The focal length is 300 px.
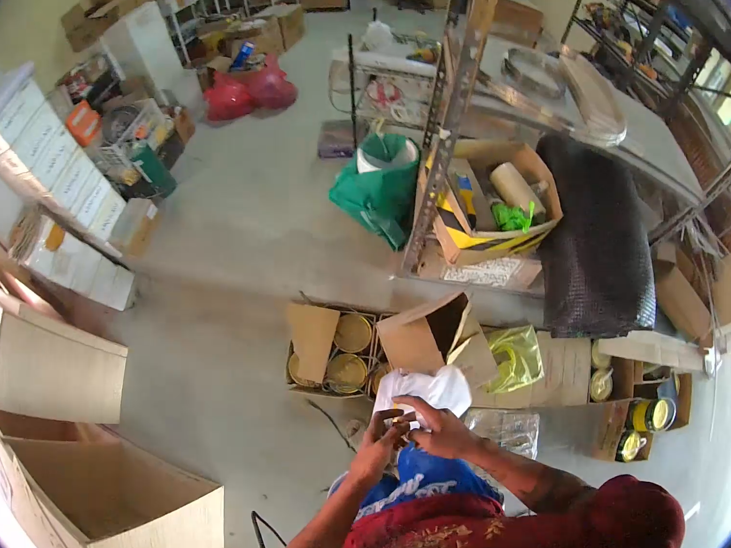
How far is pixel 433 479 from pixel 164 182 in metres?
1.855

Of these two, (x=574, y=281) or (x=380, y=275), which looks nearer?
(x=574, y=281)

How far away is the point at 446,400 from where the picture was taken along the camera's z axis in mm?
580

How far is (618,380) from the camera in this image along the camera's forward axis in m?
1.018

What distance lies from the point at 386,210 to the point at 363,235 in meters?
0.261

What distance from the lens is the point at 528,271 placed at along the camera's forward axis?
1086 millimetres

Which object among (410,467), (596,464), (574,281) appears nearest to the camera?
(410,467)

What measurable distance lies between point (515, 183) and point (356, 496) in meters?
0.914

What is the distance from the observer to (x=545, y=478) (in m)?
0.315

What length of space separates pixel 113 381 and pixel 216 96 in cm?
196.5

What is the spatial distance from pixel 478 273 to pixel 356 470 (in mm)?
960

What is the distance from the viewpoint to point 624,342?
1066mm

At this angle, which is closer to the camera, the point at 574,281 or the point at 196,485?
the point at 574,281

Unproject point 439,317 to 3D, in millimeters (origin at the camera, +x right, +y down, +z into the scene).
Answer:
(256, 151, 999)

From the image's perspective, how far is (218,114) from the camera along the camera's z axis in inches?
60.36

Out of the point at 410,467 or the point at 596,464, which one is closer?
the point at 410,467

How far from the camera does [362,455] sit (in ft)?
1.329

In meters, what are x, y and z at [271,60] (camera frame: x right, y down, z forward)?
(-0.654, -1.488, 1.608)

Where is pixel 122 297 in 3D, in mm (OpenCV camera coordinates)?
(-1529, 156, 1403)

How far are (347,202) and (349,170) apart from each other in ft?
0.622

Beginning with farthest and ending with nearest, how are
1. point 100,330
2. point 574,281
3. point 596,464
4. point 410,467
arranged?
point 100,330
point 596,464
point 574,281
point 410,467

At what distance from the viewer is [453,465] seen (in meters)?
0.559

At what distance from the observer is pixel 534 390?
1052 mm
